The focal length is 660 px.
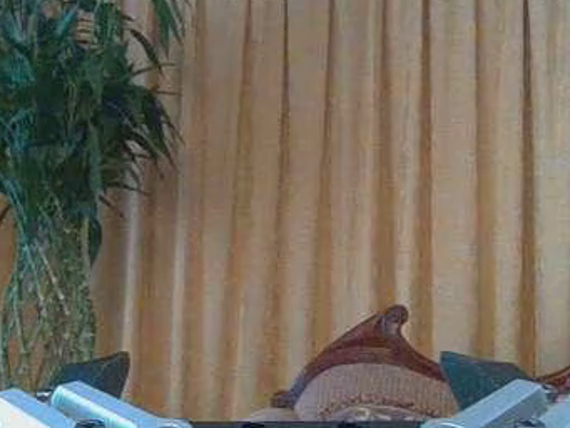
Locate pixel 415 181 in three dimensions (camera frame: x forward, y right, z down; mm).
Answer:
(2392, 465, -117)

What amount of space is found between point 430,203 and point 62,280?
1284 millimetres

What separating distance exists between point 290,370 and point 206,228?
62.3 cm

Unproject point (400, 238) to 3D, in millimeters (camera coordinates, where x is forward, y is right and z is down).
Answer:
(2384, 410, 87)

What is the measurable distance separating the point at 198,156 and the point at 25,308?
0.923m

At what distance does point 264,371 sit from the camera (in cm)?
248.2

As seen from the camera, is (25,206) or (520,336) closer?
(25,206)

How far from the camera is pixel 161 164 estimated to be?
258.1cm

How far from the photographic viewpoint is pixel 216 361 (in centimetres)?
251.0

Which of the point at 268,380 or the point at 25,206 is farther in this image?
the point at 268,380

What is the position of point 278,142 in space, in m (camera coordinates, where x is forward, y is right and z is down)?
(2.516, -0.028, -0.271)

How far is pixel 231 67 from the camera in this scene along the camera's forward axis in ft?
8.448

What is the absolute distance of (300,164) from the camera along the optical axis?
98.10 inches

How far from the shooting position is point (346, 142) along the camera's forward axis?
8.074 feet

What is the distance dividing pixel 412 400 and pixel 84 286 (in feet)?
3.290

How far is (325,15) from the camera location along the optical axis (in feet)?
8.266

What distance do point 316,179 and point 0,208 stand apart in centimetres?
130.6

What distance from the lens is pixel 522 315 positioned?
7.507 ft

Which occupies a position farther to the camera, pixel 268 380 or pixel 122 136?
pixel 268 380

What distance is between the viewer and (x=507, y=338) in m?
2.291

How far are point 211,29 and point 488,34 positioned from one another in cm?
104.9
